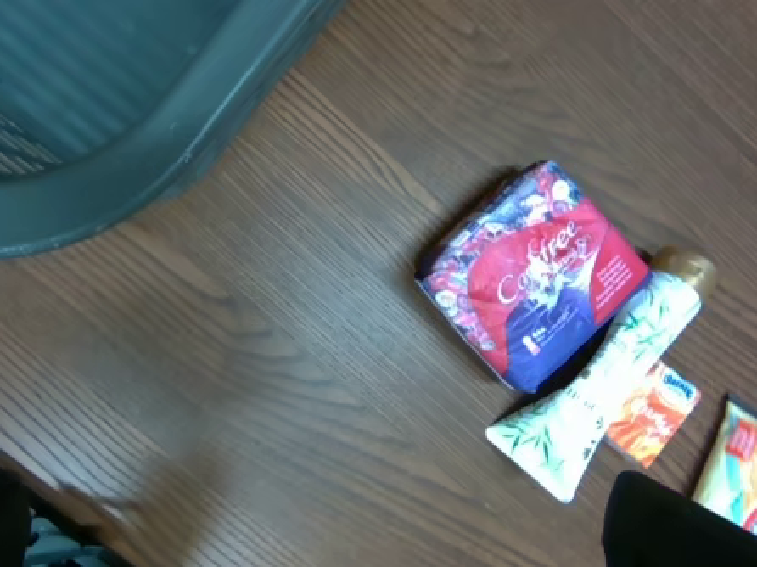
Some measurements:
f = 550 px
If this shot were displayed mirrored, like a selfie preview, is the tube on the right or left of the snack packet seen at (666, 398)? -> Right.
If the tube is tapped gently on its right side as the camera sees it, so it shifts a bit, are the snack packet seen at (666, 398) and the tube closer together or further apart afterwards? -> Further apart.
